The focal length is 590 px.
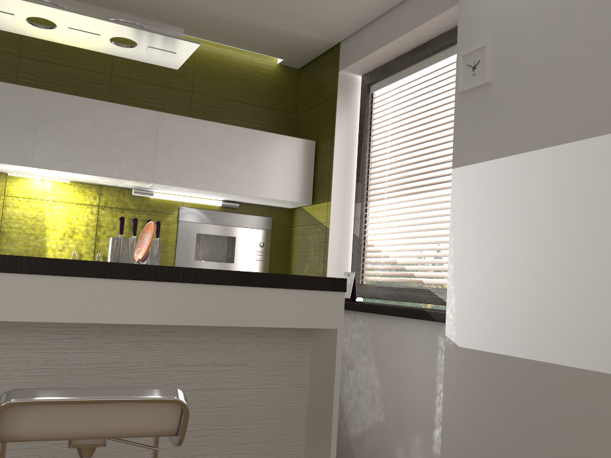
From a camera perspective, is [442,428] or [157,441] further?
[442,428]

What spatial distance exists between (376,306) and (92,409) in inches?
78.6

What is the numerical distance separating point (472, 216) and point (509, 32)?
75 cm

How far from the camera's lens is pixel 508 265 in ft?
7.29

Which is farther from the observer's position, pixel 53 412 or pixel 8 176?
pixel 8 176

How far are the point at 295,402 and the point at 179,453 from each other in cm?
49

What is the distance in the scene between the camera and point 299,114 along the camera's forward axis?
4.25m

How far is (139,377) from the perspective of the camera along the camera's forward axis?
210cm

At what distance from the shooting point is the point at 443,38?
313 centimetres

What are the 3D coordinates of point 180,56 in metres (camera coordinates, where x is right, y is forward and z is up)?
(-0.51, 2.37, 0.70)

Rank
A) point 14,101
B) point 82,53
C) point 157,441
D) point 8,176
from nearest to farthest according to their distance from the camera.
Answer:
point 157,441, point 14,101, point 8,176, point 82,53

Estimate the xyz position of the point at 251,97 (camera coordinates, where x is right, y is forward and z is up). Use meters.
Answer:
(-0.38, 4.12, 0.92)

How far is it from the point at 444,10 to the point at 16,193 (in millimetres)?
2562

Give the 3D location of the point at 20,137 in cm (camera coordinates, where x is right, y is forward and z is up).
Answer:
(-152, 312, 48)

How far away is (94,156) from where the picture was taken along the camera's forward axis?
3.29 m

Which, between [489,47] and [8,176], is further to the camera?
[8,176]

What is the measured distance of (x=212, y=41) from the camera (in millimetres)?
3912

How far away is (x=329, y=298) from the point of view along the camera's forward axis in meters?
2.24

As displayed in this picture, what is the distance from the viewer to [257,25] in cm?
362

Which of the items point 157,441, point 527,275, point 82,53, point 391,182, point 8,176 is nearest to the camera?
point 157,441

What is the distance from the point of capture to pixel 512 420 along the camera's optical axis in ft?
7.00

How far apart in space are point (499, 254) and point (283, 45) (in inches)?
89.8

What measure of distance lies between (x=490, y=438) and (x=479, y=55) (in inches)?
60.6
